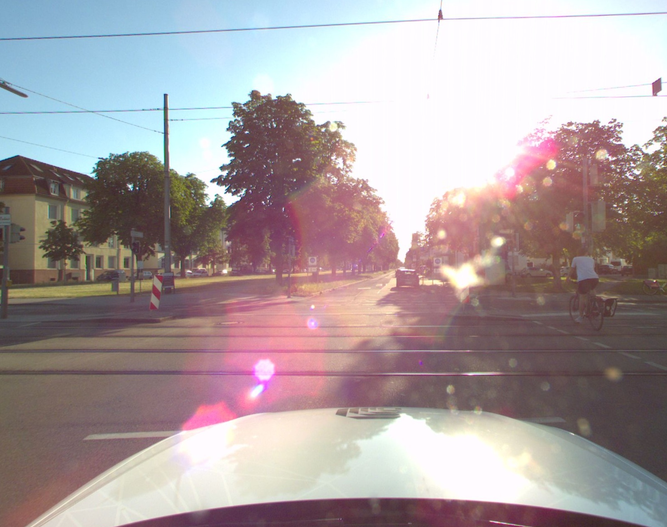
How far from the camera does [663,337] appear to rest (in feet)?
24.4

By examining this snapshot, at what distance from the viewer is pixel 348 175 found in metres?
38.2

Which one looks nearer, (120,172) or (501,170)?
(501,170)

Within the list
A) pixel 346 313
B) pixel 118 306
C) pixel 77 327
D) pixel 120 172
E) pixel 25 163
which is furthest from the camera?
pixel 25 163

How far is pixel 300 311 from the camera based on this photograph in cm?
1431

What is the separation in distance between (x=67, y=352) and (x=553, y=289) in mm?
21943

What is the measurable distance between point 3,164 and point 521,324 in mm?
70014

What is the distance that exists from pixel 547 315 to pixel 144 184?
49.4 metres

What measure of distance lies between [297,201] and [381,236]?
4456cm

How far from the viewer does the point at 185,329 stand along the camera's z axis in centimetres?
1016

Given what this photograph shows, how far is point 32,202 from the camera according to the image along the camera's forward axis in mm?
53622

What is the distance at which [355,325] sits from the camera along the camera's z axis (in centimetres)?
1012

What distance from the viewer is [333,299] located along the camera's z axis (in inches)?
767

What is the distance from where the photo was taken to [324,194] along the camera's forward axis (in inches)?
1120

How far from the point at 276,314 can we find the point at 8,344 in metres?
6.77

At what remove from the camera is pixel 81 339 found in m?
8.85

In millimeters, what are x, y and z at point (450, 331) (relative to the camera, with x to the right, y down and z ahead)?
(2659, 1511, 8921)

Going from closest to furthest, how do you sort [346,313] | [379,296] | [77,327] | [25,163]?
[77,327] < [346,313] < [379,296] < [25,163]

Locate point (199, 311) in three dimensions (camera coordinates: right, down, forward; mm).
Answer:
(-4703, 1697, 14783)

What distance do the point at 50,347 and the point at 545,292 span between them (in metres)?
20.8

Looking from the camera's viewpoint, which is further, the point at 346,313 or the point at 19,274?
the point at 19,274

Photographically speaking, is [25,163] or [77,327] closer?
[77,327]

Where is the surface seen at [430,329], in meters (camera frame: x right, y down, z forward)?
(2.27, 1.51, 9.19)
